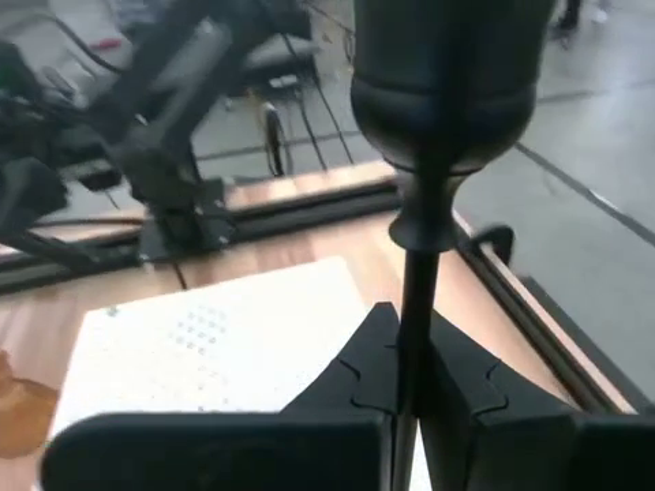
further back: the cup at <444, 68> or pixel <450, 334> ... Pixel <450, 334>
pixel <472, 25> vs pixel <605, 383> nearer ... Pixel <472, 25>
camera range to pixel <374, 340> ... 0.083 meters
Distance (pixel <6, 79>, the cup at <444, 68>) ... 0.523 meters
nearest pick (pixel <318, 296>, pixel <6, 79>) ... Pixel <318, 296>
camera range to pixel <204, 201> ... 0.696 meters
